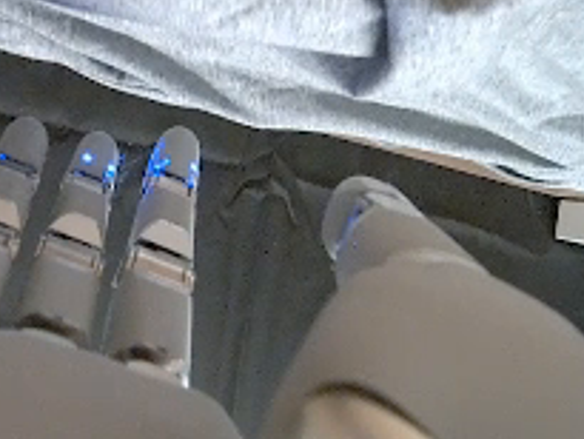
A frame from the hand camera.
### camera to the point at [169, 7] distance pls
Measure in cm.
16.4 cm

### Please tell me the depth of the point at [277, 27] as seen from the camera. Measure in cm.
18.7 cm

### dist the point at [286, 158] to the point at [403, 1]? Measure in cm.
41.7 cm

### Can you tell how far the point at [286, 158] is from the camera? Measure in cm.
60.7 cm

### How far into the scene is the point at [471, 41], counting from the camera? Measure in cm.
20.6 cm

### How long would a straight line from the point at [471, 41] to the point at [277, 27] be? Measure in cm.
5.7 cm

### The point at [223, 12] is how far from the camera? Measure in cm.
17.2 cm

### Please report the distance between the lens and the point at [289, 29]. Measure in cm.
19.0 cm

